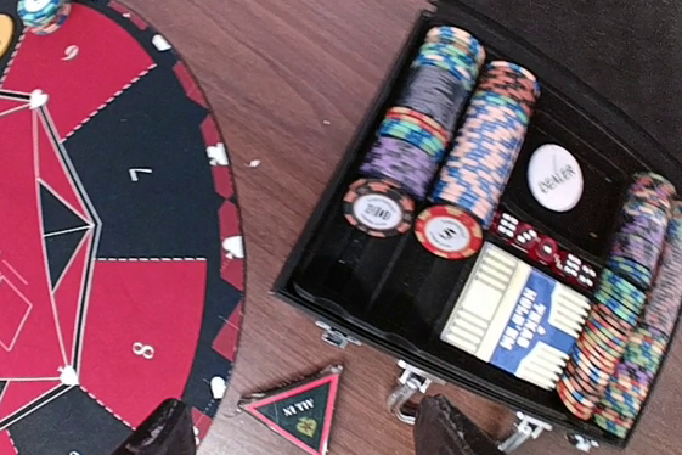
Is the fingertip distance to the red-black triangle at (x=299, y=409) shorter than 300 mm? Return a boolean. True
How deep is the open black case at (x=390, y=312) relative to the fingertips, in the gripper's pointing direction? Around 132 mm
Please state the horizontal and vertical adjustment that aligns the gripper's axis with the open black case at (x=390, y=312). Right 55 mm; down 73 mm
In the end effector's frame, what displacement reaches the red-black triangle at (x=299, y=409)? Left 1 mm; down 124 mm; forward 99 mm
